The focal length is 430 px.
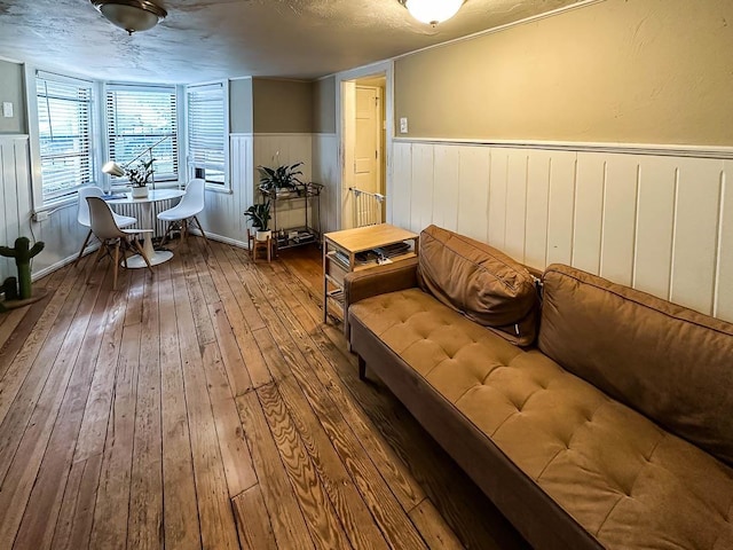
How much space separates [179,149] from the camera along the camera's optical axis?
591cm

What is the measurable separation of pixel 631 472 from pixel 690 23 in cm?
162

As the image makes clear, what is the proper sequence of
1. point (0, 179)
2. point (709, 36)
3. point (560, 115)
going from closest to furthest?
point (709, 36), point (560, 115), point (0, 179)

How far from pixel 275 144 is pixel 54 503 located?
4.24 metres

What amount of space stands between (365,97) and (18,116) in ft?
11.0

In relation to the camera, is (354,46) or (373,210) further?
(373,210)

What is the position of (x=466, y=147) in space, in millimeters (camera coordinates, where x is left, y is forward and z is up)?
(-629, 2705, 802)

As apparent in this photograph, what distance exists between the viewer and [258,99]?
193 inches

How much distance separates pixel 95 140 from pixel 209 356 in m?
4.01

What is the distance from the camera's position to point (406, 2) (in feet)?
6.57

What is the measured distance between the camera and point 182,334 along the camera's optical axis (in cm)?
314

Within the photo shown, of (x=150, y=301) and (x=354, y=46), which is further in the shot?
(x=150, y=301)

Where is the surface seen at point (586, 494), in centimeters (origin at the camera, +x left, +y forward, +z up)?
(-61, 118, -60)

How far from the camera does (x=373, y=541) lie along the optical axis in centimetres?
155

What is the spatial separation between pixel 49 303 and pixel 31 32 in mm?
2067

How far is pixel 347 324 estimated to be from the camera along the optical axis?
8.32 ft

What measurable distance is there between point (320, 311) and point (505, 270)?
72.6 inches

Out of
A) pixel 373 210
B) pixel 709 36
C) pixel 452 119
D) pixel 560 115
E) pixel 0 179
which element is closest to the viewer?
pixel 709 36

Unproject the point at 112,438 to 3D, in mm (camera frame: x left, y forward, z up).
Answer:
(1214, 2062, -781)

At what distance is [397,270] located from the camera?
8.61 feet

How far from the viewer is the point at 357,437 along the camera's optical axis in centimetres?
208

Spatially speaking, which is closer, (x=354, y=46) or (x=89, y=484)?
(x=89, y=484)

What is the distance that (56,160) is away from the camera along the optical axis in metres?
4.61
